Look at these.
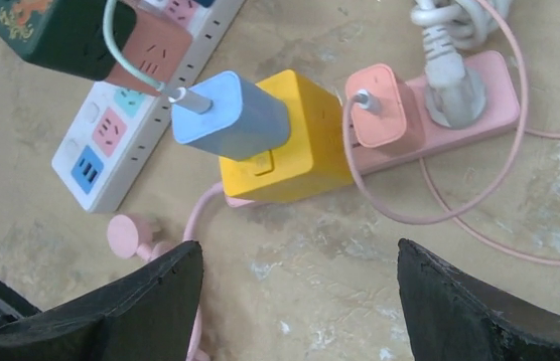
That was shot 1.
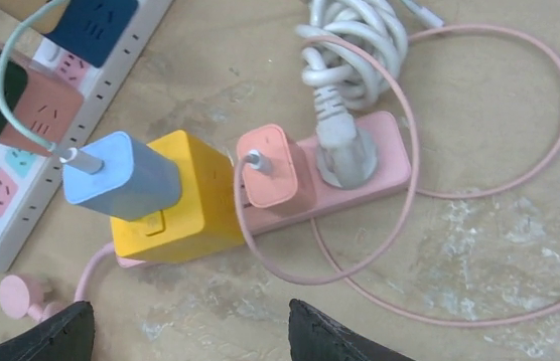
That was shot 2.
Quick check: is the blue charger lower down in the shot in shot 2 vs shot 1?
Yes.
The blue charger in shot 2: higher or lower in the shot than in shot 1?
Lower.
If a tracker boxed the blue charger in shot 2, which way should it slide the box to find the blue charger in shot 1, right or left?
Right.
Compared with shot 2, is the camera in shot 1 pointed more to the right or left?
Left.
